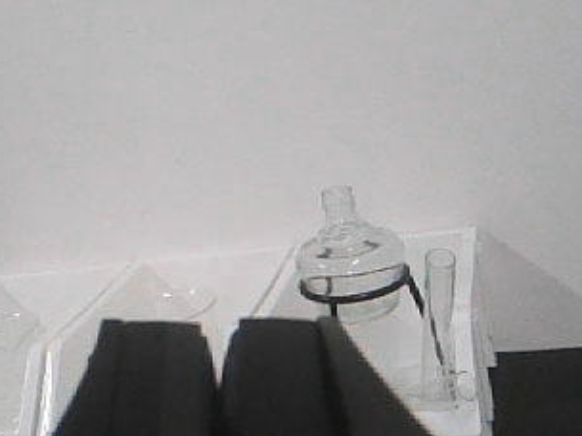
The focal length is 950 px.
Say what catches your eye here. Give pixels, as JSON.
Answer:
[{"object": "thin glass tube", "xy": [437, 324]}]

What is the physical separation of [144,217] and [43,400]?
0.747 feet

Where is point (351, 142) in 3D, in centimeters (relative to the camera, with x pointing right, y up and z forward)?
(5.2, 6.6, 82.3)

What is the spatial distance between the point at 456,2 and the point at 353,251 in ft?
0.768

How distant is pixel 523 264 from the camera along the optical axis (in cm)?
82.4

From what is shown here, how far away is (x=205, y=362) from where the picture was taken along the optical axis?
109 mm

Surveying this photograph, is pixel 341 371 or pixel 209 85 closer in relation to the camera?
pixel 341 371

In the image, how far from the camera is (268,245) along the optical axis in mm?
869

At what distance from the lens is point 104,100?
0.854 metres

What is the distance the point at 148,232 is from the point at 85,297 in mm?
83

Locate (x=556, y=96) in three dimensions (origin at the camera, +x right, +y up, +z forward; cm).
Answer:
(21.2, 9.9, 77.7)

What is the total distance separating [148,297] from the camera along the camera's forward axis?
0.853 metres

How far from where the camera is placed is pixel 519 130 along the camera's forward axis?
0.791m

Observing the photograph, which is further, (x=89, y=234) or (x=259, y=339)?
(x=89, y=234)

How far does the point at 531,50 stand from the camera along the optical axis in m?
0.770

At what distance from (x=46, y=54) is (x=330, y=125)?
27.0 centimetres

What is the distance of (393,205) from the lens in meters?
0.832

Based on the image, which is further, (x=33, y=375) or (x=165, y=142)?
(x=165, y=142)
